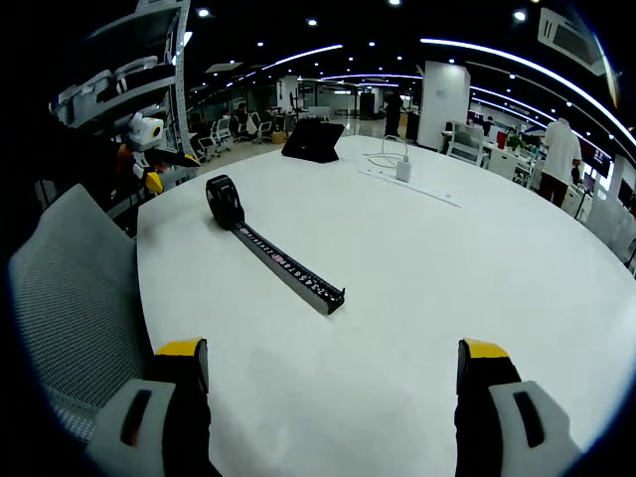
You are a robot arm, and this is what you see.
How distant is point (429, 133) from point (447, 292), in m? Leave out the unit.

6.133

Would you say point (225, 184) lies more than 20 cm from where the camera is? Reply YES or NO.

YES.

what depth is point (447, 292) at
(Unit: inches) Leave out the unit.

9.1

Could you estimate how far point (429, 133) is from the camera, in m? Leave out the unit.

4.767

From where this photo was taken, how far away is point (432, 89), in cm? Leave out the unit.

405.5

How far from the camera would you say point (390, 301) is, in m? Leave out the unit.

0.226

